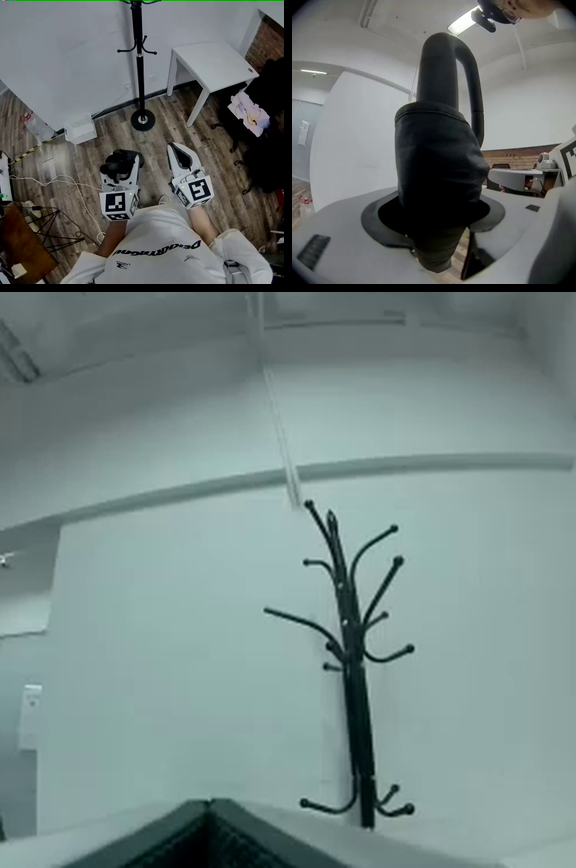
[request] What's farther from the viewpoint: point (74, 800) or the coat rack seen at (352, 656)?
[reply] point (74, 800)
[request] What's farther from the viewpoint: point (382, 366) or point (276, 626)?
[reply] point (382, 366)
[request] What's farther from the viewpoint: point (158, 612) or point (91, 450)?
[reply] point (91, 450)
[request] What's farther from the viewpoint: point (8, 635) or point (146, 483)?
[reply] point (8, 635)
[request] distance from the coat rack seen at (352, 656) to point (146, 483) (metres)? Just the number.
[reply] 1.23
